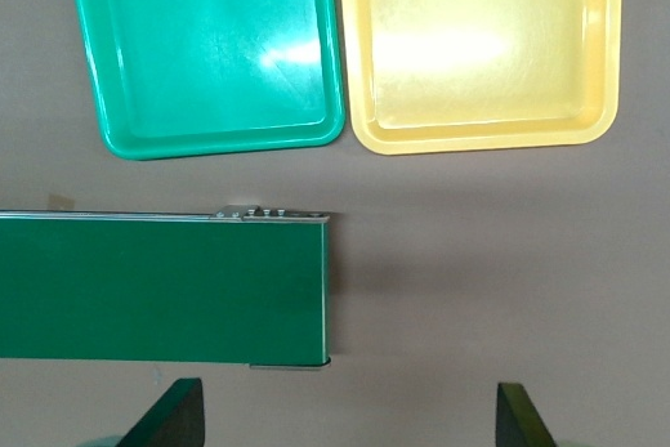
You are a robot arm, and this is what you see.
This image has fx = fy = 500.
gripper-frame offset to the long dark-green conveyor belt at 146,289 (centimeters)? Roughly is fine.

23 to the left, then 5 down, then 33 forward

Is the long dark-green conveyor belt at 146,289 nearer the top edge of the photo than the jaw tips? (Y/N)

Y

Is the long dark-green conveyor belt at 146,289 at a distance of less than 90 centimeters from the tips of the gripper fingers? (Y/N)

Y

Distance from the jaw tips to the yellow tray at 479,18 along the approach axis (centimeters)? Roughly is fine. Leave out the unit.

36

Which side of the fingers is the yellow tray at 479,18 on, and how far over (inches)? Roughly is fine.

4 to the right

